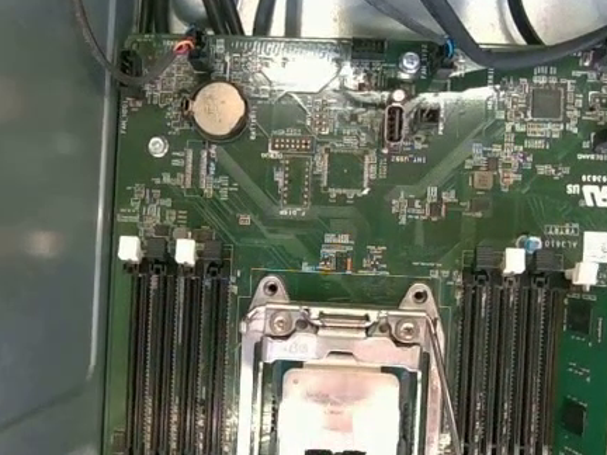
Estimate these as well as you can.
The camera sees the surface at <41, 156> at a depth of seventeen centimetres.
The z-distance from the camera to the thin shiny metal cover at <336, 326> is twenty centimetres.
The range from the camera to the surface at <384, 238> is twenty-one centimetres.
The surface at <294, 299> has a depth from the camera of twenty-one centimetres.
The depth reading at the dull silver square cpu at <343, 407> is twenty centimetres.
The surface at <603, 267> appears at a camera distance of twenty-one centimetres.
